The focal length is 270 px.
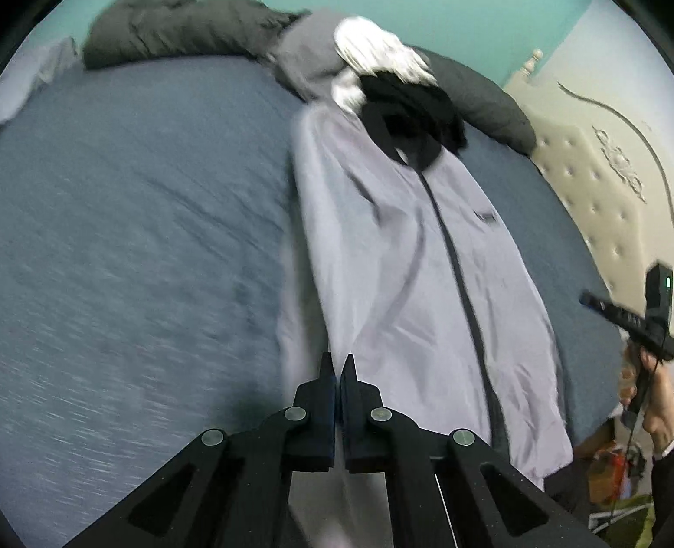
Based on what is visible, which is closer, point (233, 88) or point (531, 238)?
point (233, 88)

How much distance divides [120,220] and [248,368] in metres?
0.21

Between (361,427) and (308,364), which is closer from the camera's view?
(361,427)

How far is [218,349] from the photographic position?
209 mm

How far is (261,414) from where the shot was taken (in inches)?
7.67

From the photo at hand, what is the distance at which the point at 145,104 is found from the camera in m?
0.32

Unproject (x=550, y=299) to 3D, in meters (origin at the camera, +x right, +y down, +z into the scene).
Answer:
(0.485, 0.048, 0.459)

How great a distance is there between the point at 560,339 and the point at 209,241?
2.118 ft

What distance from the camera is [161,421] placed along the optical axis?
0.16 meters

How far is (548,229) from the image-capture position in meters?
0.64

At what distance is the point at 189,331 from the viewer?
20.4cm

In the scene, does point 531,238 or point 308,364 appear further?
point 531,238

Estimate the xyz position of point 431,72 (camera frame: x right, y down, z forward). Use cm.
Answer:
(31.3, -67.6, 65.7)

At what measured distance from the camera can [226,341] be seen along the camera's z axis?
8.45 inches

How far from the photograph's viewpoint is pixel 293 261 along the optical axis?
0.28 meters

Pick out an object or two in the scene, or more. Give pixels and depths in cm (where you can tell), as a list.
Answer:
- cream tufted headboard [595,176]
- pale lilac jacket [400,263]
- dark grey duvet [170,32]
- blue bed sheet [117,232]: 20.9 cm

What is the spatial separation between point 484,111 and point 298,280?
3.279 ft

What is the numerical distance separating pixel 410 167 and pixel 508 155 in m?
0.74
